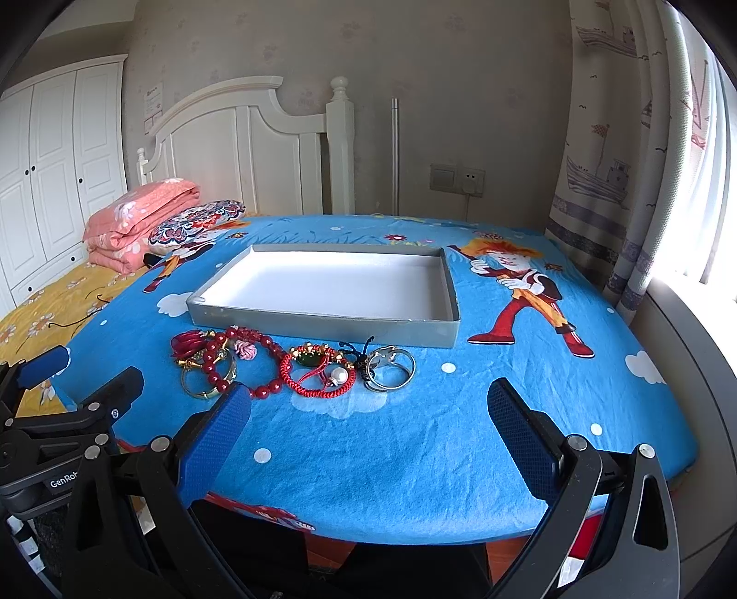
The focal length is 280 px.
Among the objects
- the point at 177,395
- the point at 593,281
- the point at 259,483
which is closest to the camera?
the point at 259,483

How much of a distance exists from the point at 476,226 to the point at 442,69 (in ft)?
1.83

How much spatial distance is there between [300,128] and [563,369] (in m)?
1.02

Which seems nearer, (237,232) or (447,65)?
(237,232)

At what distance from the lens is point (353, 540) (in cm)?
13.2

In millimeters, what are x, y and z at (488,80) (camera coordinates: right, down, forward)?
(357, -679, 607)

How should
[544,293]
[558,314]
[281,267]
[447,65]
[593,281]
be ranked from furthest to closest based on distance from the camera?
1. [447,65]
2. [593,281]
3. [281,267]
4. [544,293]
5. [558,314]

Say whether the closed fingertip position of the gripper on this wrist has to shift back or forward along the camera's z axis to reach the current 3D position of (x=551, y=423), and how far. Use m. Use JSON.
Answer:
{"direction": "back", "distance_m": 0.058}

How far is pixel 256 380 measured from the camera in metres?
0.23

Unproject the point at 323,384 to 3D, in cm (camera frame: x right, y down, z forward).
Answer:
(-3.8, 6.4, 22.3)

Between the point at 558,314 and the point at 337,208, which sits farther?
the point at 337,208

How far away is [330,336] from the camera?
0.878 feet

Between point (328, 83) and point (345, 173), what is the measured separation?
0.37m

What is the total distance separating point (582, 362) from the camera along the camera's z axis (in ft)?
0.75

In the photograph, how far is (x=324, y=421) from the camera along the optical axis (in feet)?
0.64

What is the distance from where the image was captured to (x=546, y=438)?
65 mm

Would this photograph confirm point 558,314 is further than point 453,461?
Yes

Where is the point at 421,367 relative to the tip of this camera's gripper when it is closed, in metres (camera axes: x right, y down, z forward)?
(0.043, 0.018, 0.110)

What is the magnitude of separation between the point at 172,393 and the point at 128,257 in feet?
3.45

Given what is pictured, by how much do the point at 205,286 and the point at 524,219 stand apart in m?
0.89

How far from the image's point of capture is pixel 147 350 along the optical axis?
0.25m

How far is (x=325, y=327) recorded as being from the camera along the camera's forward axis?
10.27 inches

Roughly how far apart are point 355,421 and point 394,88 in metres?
0.94

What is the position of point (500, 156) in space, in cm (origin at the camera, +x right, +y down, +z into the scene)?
(40.0, -45.5, 72.5)

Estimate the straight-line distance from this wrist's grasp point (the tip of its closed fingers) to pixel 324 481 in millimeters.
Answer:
85

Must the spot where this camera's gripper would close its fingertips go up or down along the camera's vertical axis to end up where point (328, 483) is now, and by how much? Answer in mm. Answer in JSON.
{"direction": "down", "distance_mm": 76}

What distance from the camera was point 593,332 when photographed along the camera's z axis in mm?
265
